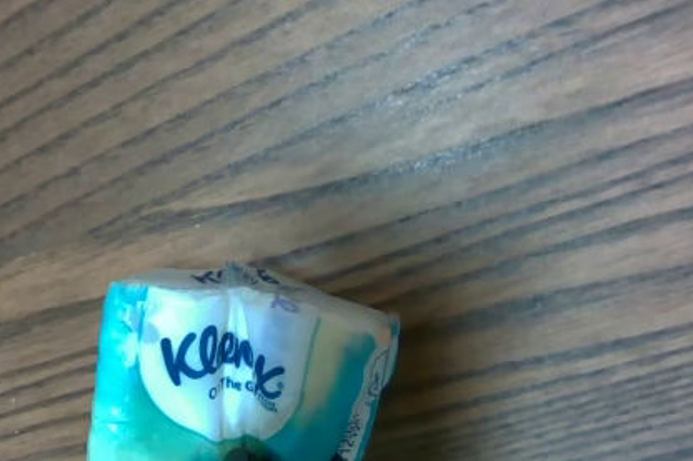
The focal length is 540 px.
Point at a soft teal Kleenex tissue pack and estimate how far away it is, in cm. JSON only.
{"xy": [245, 363], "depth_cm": 8.2}
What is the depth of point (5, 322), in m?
0.12
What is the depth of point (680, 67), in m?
0.09
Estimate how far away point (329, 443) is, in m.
0.08
